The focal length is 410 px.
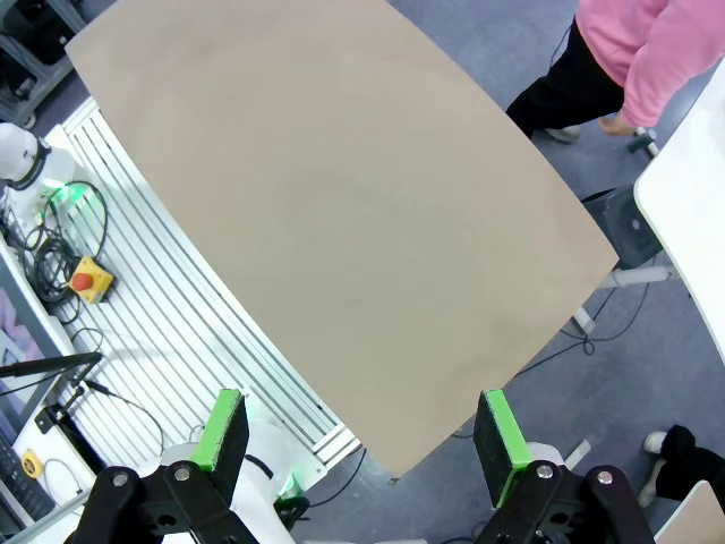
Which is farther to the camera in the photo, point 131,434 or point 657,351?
point 657,351

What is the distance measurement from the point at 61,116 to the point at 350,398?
205.5 cm

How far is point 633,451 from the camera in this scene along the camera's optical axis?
1.577m

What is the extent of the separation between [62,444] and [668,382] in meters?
2.391

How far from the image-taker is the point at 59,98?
5.161 feet

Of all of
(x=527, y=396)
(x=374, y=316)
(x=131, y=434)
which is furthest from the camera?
(x=527, y=396)

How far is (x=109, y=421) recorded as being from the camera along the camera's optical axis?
0.765 metres

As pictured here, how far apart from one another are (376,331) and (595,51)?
0.863 metres

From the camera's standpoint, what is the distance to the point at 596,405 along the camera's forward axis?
5.194 feet

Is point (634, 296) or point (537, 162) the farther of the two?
point (634, 296)

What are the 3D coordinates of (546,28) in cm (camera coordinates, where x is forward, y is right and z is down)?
(170.9, 94.9, -131.5)

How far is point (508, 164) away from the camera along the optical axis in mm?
709

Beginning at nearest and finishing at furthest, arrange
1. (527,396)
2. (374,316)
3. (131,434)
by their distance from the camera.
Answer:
1. (374,316)
2. (131,434)
3. (527,396)

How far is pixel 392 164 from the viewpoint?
2.279 feet

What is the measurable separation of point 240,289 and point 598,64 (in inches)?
39.07

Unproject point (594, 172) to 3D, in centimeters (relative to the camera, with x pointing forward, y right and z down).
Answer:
(165.8, 106.6, -50.3)

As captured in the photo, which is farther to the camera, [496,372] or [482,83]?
[482,83]

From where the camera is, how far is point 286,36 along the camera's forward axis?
0.702m

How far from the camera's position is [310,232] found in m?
0.679

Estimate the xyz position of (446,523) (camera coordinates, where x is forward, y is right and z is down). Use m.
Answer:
(1.533, 0.354, 1.039)

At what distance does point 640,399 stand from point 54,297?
2.258m

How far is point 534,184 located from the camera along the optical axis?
71.0 centimetres

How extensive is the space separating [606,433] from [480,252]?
4.847 feet
